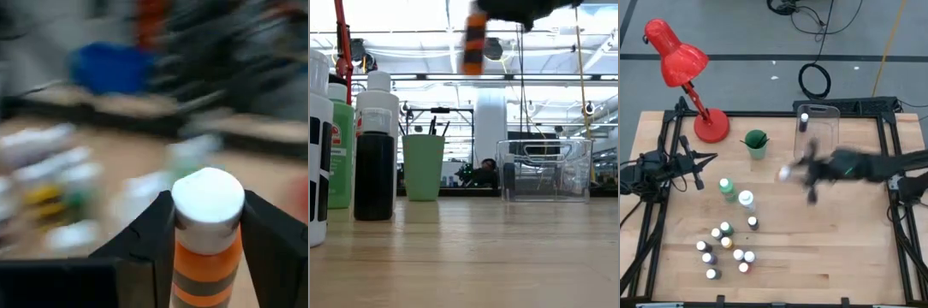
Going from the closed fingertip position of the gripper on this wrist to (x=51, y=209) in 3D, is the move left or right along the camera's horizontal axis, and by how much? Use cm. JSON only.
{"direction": "left", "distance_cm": 15.3}

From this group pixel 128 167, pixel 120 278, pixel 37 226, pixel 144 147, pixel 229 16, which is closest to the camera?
pixel 120 278

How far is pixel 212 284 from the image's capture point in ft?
0.35

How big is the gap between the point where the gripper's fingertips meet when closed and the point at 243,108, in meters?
0.27

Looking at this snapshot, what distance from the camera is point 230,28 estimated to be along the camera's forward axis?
0.35 metres

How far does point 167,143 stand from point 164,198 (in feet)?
1.63

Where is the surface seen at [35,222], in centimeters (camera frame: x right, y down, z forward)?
(-16.1, 9.3, 39.3)

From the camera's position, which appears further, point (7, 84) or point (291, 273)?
point (7, 84)

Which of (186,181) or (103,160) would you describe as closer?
(186,181)

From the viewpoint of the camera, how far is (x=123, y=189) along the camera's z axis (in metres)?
0.47

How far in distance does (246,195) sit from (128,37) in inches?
103.43

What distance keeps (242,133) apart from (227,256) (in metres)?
0.56

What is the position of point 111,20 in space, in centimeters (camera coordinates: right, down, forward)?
(-37.2, -118.8, 251.5)

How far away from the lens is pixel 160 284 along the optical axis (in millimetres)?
68

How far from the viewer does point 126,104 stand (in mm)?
683

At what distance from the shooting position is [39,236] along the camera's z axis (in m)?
0.39

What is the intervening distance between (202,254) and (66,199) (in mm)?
301

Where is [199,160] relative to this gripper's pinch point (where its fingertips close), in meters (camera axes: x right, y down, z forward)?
(0.032, -0.012, 0.208)

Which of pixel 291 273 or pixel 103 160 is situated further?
pixel 103 160

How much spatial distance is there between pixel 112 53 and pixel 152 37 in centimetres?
36.3

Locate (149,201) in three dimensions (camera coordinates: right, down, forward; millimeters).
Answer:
(-4, 43, 251)

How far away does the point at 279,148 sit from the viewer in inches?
23.46

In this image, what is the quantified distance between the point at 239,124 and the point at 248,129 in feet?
0.09

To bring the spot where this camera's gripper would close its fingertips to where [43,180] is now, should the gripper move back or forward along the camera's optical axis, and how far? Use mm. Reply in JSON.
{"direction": "forward", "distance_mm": 242}

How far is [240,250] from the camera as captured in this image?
105mm

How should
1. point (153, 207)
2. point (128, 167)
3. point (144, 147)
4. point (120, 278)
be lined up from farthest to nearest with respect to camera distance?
point (144, 147)
point (128, 167)
point (153, 207)
point (120, 278)

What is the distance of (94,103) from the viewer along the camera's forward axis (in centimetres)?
65.5
